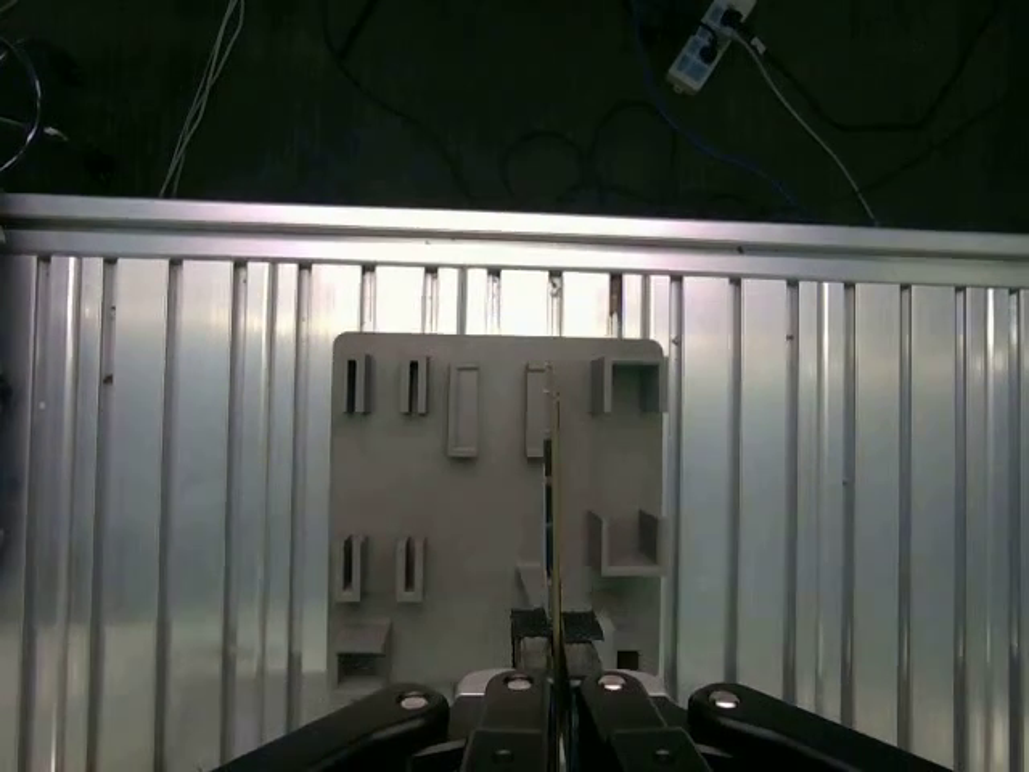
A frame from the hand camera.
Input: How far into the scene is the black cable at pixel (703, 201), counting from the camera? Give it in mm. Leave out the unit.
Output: 1278
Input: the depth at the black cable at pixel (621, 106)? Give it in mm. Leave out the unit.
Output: 1271
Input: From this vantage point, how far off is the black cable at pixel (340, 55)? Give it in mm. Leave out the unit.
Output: 1243
